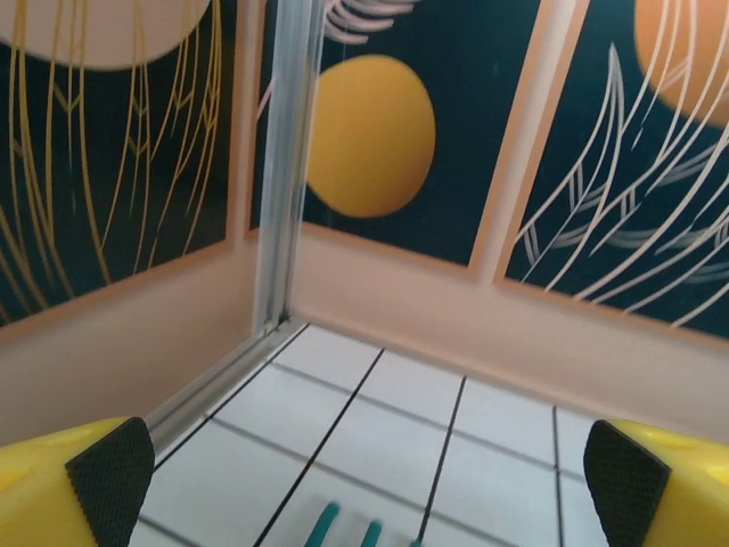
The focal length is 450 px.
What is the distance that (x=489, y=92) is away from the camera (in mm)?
456

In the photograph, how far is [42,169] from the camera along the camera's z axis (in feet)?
0.92

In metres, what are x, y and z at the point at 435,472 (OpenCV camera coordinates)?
(0.062, 0.165, 0.378)

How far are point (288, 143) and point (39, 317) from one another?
0.31 m

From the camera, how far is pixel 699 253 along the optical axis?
434mm

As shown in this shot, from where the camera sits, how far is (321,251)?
0.58m

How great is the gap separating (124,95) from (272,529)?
1.065ft

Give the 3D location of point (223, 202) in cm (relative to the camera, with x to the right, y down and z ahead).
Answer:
(-14.5, -7.7, 47.0)

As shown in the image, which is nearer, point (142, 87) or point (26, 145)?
point (26, 145)

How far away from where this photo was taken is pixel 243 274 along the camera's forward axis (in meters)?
0.54

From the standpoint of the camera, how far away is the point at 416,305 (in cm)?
55.6

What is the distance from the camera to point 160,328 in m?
0.42

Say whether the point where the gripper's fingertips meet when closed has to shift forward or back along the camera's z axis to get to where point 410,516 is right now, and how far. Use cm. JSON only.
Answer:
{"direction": "forward", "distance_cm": 24.1}

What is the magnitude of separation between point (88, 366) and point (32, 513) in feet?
1.08

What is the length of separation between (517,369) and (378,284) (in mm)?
195

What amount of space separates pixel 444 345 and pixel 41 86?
460 millimetres

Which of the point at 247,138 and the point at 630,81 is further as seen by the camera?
the point at 247,138

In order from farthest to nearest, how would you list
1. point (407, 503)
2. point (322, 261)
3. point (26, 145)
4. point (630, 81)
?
1. point (322, 261)
2. point (630, 81)
3. point (407, 503)
4. point (26, 145)

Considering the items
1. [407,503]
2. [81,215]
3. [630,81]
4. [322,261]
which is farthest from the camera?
[322,261]

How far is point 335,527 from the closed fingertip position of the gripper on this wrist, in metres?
0.27

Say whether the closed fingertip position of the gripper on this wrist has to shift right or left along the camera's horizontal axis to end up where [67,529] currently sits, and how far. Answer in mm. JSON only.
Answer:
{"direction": "left", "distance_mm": 47}

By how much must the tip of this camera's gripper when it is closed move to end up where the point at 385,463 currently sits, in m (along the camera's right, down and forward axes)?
(0.018, 0.124, 0.286)

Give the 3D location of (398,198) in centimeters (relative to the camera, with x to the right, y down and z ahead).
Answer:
(4.1, -8.9, 52.3)

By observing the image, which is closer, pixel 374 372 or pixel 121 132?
pixel 121 132

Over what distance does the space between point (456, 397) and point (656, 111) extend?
1.102 ft

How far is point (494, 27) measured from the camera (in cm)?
43.6

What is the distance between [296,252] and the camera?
59.0cm
